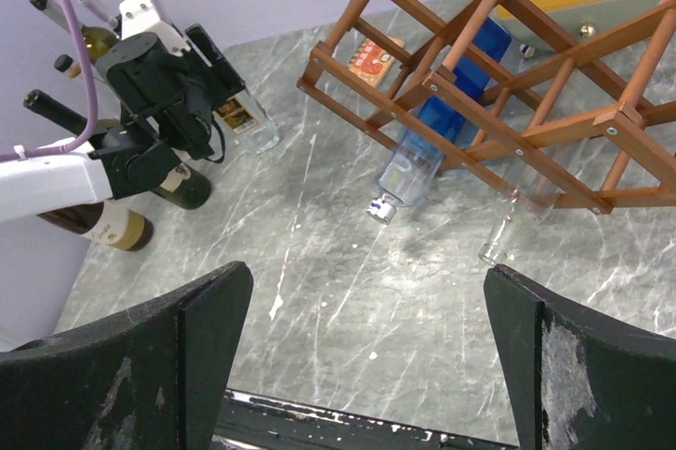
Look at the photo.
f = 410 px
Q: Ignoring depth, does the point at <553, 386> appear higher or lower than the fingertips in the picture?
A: The point at <553, 386> is lower in the picture.
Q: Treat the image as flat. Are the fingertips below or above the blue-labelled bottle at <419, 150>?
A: The fingertips appear below the blue-labelled bottle at <419, 150> in the image.
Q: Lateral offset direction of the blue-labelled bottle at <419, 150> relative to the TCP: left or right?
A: right
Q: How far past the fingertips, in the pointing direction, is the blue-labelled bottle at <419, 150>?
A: About 0.320 m, forward only.
